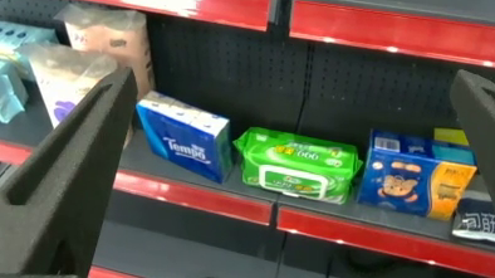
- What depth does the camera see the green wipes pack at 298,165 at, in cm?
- I'd say 63.8 cm.
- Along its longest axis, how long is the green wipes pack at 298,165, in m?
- 0.172 m or so.
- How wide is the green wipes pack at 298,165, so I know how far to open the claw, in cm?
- roughly 9.9 cm
